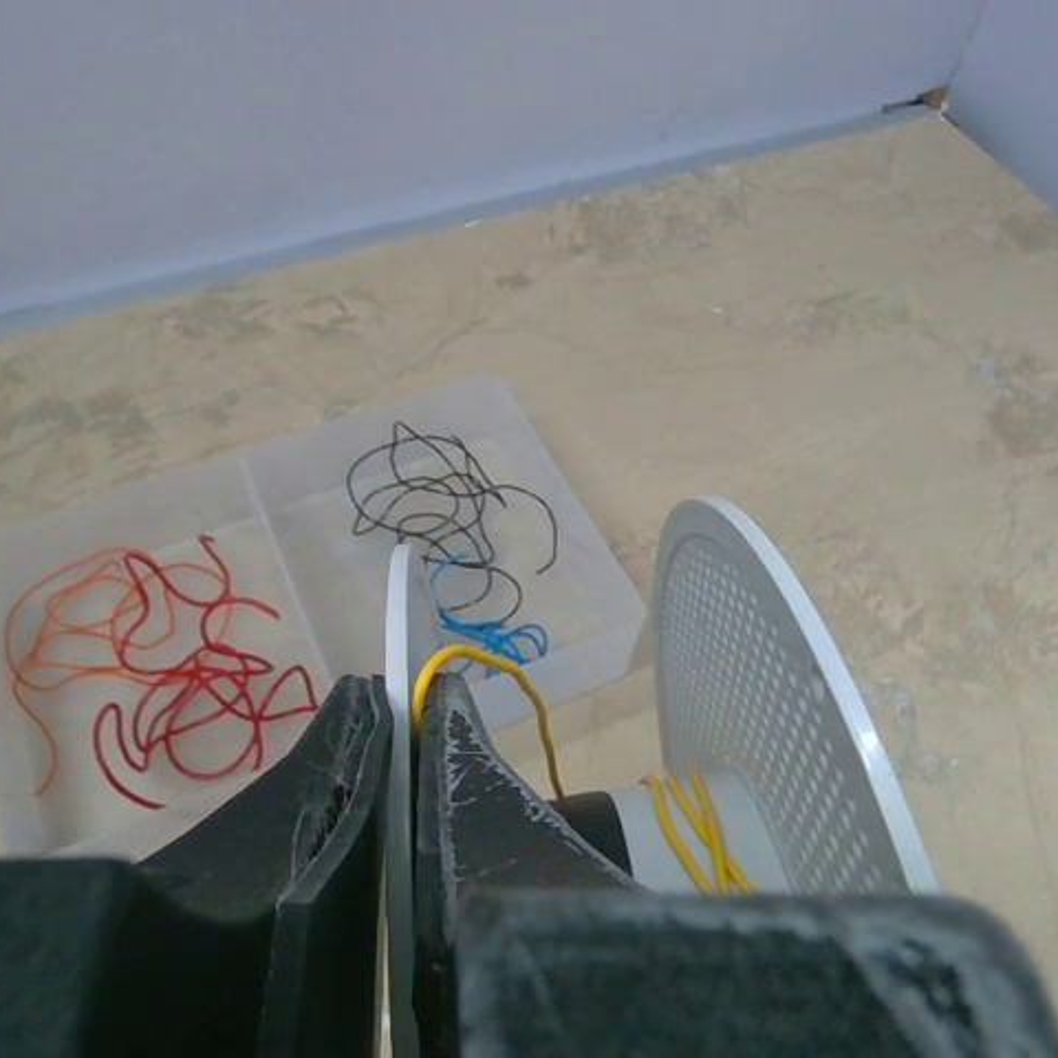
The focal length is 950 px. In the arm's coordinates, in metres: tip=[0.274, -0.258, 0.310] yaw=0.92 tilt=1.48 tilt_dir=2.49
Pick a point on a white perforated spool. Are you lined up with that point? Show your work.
White perforated spool: at (754, 688)
Spot straight below the gripper: (455, 1036)
Gap right in the image ≈ 0.058 m
Gap up in the image ≈ 0.009 m
Image right, in the arm's axes = (cos(yaw), sin(yaw)) = (cos(0.92), sin(0.92)) = (0.606, 0.796)
Image up, in the arm's axes = (-sin(yaw), cos(yaw)) = (-0.796, 0.606)
Move = gap right × image right + gap up × image up = 0.058 × (0.606, 0.796) + 0.009 × (-0.796, 0.606) = (0.028, 0.052) m
Goal = tip + move = (0.274, -0.258) + (0.028, 0.052) = (0.302, -0.206) m
Length of the move = √(0.028² + 0.052²) = 0.059 m
Lined up (within 0.02 m)? 0.059 ≥ 0.02, so no
